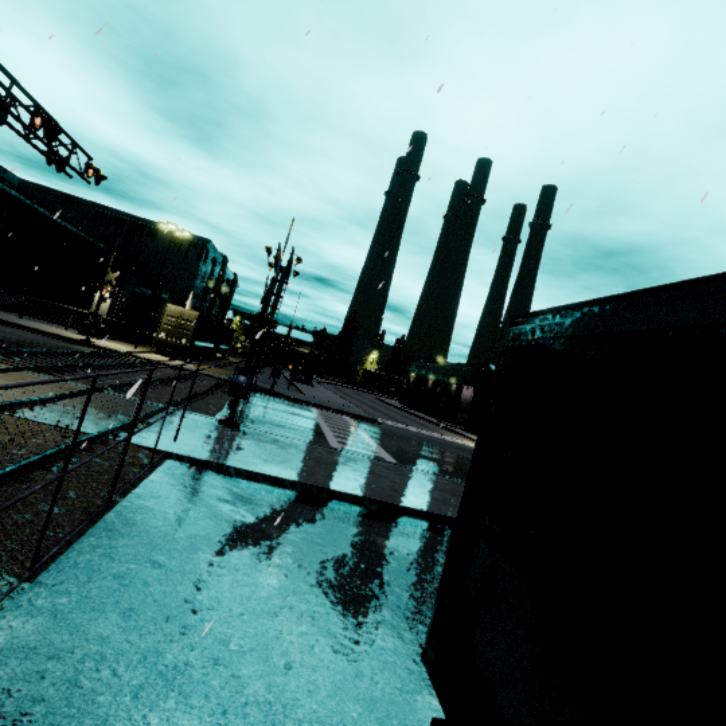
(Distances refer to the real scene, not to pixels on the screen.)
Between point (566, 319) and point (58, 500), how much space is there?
6.67 meters

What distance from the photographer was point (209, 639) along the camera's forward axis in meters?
4.82

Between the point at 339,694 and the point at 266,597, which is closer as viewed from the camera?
the point at 339,694

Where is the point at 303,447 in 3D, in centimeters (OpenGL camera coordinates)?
(-193, -273, -1422)

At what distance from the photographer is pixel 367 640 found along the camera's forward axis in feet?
18.4

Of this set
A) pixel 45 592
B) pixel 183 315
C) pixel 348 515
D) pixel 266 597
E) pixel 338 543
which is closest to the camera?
pixel 45 592

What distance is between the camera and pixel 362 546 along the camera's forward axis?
8.60 metres

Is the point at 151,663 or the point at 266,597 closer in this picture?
the point at 151,663

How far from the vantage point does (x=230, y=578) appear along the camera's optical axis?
5968 millimetres

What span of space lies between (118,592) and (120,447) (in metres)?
4.97

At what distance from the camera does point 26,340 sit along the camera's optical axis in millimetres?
22756

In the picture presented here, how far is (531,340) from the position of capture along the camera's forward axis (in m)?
3.19

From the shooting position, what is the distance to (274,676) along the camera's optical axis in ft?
15.0

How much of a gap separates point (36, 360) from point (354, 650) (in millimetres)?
17620

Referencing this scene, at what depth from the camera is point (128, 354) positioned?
28425 millimetres

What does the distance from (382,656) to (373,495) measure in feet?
17.6

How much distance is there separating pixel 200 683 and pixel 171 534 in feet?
7.96

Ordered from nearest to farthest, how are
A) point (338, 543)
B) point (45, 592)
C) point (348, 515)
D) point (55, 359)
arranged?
point (45, 592), point (338, 543), point (348, 515), point (55, 359)

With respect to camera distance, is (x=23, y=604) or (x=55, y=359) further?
(x=55, y=359)

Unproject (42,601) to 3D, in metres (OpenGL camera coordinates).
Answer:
(-3.02, -2.25, -4.23)

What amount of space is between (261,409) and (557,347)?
2051 centimetres

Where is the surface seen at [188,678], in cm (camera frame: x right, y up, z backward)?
(-162, -294, -419)

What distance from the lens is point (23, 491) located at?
5883 millimetres
